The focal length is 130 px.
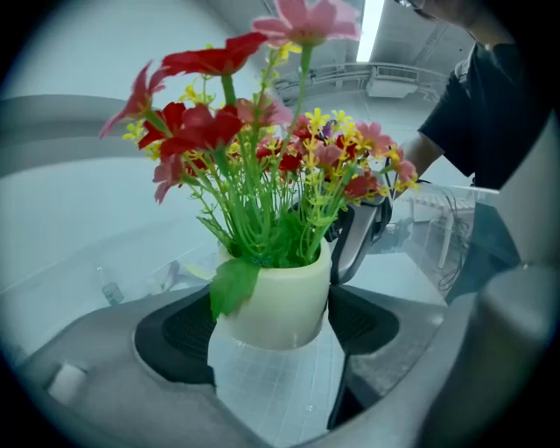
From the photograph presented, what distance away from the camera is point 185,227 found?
606mm

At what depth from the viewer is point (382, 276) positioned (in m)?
0.352

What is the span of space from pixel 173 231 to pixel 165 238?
53mm

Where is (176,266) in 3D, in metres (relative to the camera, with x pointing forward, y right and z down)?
(0.536, -0.488, 0.224)

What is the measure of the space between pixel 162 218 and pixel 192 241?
205 mm

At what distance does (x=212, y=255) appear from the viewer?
27.03 inches

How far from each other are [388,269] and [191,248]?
892 mm

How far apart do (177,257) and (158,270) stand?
0.364 feet

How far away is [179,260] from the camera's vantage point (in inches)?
21.97

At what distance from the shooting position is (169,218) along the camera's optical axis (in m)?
0.526

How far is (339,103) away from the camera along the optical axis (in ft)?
6.937

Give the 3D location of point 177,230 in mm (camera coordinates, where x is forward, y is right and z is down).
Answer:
(562, -489, 50)

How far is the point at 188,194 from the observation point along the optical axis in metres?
0.638

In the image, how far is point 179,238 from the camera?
1.874 ft

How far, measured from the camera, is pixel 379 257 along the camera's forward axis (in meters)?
0.450

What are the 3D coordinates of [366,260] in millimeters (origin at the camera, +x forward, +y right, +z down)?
(461, 360, 160)
